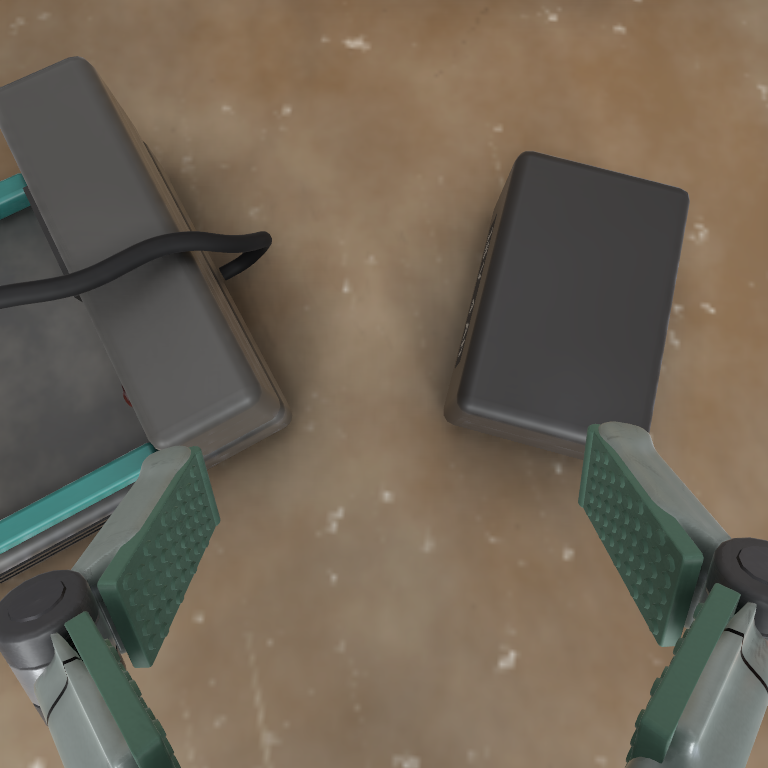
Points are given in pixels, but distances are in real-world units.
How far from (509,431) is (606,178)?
0.110 m

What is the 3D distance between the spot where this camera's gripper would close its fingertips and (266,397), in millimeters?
65

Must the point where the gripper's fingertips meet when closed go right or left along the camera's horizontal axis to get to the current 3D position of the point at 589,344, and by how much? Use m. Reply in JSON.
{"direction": "right", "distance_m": 0.076}

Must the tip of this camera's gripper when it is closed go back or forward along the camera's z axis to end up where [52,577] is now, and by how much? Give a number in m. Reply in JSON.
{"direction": "back", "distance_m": 0.042}

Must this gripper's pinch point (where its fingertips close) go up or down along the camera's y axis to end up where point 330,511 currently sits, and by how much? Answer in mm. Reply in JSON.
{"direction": "down", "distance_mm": 34}

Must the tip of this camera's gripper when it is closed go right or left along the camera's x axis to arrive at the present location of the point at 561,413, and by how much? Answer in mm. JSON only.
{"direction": "right", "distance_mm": 63}

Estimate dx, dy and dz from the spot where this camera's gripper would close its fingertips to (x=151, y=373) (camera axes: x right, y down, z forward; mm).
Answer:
(-78, -26, 31)

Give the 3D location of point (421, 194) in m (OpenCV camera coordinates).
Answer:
(0.019, -0.096, 0.261)

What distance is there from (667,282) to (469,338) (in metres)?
0.080

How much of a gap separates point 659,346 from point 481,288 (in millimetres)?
71

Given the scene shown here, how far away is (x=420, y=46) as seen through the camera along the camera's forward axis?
277 millimetres

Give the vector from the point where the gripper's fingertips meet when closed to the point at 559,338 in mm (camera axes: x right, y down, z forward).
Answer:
(64, -40, 62)

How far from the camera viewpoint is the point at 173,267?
0.566 feet

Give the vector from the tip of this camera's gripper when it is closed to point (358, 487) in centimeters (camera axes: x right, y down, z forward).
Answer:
(-1.4, 2.4, 9.9)

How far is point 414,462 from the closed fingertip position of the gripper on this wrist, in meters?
0.103

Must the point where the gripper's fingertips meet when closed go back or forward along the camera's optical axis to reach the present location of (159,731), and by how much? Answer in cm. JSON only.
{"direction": "back", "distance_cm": 6.5}

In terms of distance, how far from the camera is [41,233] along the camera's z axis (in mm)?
222

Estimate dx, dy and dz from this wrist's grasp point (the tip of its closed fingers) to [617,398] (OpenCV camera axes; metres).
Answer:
(0.085, -0.018, 0.058)

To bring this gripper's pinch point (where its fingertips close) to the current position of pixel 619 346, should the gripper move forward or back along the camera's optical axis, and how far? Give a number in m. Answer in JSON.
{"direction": "forward", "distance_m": 0.061}

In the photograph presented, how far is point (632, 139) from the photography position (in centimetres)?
26.9
